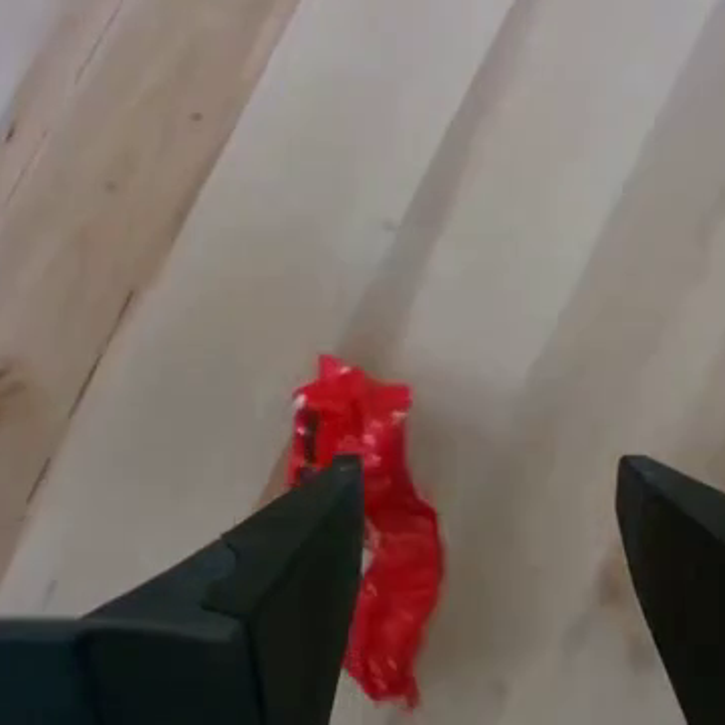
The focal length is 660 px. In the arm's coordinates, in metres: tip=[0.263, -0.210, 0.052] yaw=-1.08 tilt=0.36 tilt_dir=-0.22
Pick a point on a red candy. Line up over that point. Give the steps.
Red candy: at (351, 409)
Going straight down, the gripper lands at: (423, 428)
Offset right in the picture ≈ -0.020 m
Offset up in the picture ≈ 0.007 m
Picture right, in the arm's axes = (cos(yaw), sin(yaw)) = (cos(-1.08), sin(-1.08)) = (0.471, -0.882)
Picture up, in the arm's axes = (-sin(yaw), cos(yaw)) = (0.882, 0.471)
Move = offset right · picture right + offset up · picture up = -0.020 · (0.471, -0.882) + 0.007 · (0.882, 0.471) = (-0.003, 0.021) m
New position = tip + move = (0.263, -0.210) + (-0.003, 0.021) = (0.260, -0.189) m
Length of the move = √((-0.003)² + 0.021²) = 0.021 m
Already lined up (within 0.02 m)? 0.021 ≥ 0.02, so no
